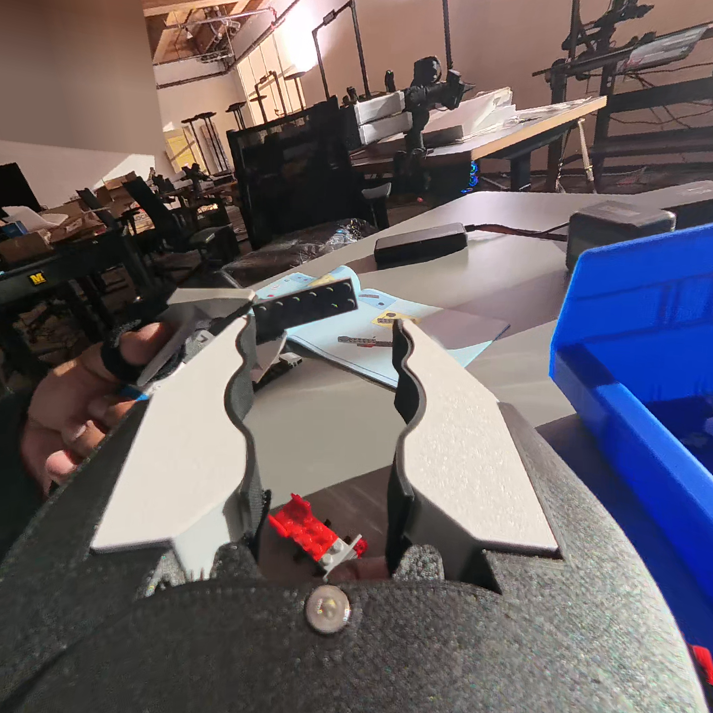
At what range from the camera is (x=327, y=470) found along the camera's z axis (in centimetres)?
24.7

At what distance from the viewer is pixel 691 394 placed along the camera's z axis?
0.778ft

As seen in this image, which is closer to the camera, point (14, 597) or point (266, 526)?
point (14, 597)

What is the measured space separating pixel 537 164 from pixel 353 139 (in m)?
3.605

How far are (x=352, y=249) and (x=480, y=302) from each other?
0.310 meters

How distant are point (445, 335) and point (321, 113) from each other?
1291mm

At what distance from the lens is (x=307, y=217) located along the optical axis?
1423 millimetres

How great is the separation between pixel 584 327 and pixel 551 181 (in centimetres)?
331.6

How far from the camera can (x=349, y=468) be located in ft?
0.803

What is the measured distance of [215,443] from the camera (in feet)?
0.254

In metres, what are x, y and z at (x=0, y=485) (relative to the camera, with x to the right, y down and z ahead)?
(-0.218, 0.079, 0.208)

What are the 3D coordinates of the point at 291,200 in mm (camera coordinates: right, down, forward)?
(-259, -604, 1416)

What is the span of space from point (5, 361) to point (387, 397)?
2.888 meters

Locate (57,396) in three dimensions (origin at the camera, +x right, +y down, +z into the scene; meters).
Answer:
(-0.180, 0.024, 0.207)

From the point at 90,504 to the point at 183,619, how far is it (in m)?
0.031

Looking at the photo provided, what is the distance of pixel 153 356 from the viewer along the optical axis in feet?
0.623

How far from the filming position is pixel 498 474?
0.078 metres

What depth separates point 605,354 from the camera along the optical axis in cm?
22.8

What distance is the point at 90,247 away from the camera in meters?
1.477
